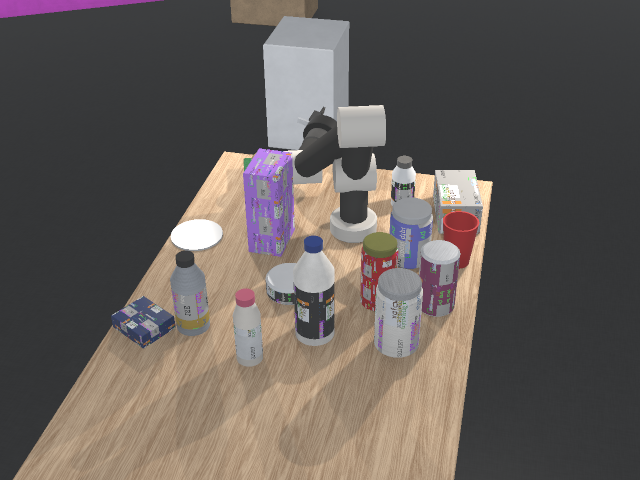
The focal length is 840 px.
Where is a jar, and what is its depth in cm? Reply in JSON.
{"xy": [398, 312], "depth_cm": 131.4}
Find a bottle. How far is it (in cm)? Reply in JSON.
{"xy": [247, 329], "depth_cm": 131.9}
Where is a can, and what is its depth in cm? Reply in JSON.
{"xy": [439, 277], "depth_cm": 140.4}
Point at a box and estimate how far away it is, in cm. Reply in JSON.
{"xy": [143, 322], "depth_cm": 141.4}
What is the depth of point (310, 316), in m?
1.366
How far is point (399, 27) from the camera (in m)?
4.351
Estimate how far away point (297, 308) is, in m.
1.374
